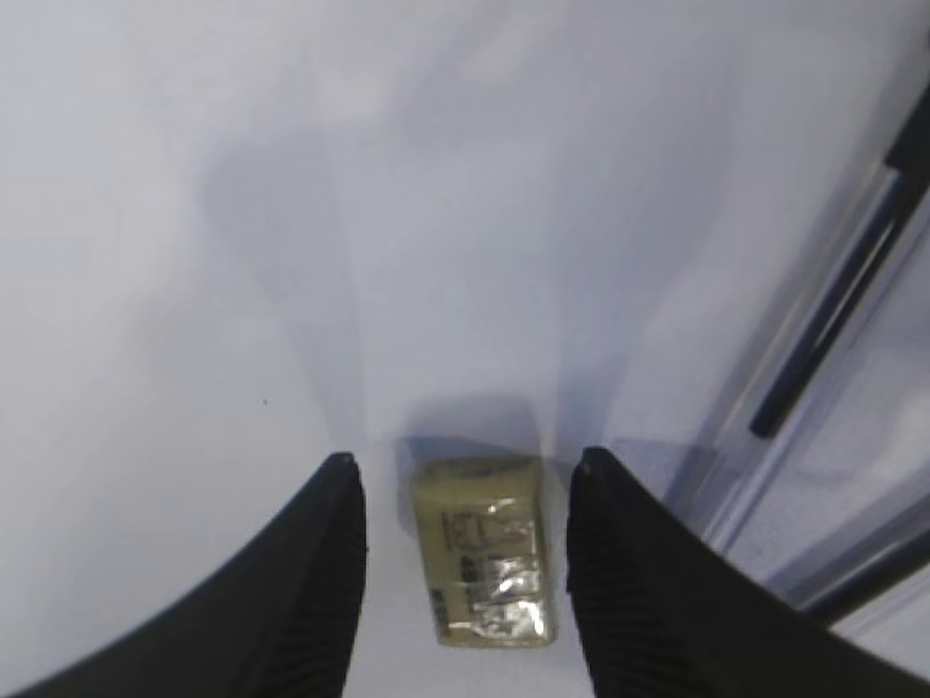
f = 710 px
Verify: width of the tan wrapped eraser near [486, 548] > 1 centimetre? Yes.
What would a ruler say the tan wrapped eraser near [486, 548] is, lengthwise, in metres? 0.033 metres.
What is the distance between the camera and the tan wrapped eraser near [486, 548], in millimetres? 123 millimetres.
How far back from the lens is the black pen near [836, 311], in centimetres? 11.1 centimetres.
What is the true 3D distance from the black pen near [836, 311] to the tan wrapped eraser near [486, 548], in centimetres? 6.8 centimetres.
